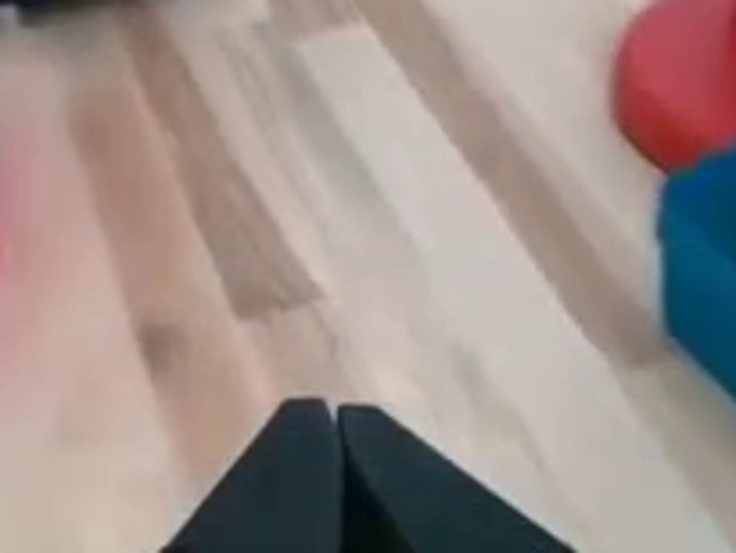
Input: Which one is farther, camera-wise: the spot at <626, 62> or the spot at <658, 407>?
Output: the spot at <626, 62>
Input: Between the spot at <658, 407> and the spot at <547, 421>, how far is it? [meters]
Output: 0.04 meters
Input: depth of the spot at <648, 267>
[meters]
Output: 0.52 meters
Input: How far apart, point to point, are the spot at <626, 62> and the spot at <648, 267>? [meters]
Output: 0.12 meters
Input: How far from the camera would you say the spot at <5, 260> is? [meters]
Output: 0.54 meters
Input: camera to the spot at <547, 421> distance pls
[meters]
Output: 0.47 meters
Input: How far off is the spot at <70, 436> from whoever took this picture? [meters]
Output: 0.47 meters
